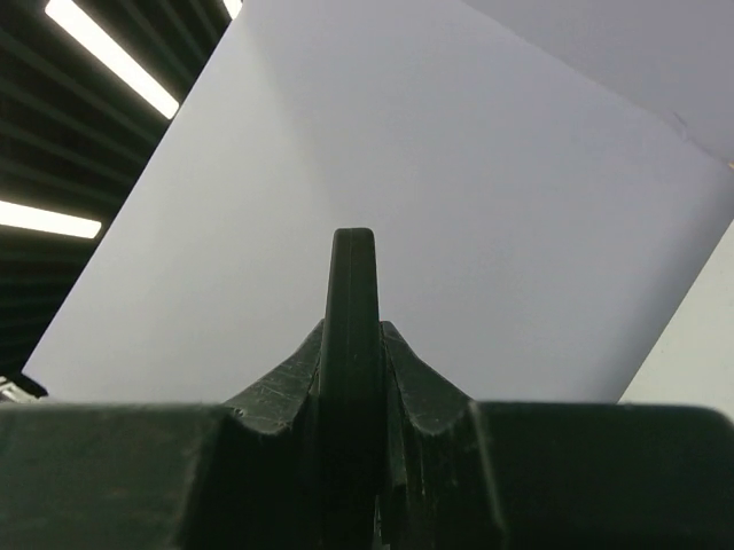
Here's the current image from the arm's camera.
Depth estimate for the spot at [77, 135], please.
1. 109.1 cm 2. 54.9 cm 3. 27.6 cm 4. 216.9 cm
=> 4
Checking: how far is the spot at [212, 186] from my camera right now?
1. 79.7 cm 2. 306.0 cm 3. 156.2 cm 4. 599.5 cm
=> 1
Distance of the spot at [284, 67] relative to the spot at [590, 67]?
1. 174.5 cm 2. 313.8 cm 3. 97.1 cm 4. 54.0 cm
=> 4
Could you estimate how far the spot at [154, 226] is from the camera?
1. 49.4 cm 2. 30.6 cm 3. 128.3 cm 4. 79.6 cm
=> 4
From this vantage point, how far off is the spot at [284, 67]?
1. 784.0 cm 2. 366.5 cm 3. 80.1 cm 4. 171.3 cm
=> 3
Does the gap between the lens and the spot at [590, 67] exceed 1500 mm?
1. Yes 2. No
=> 2
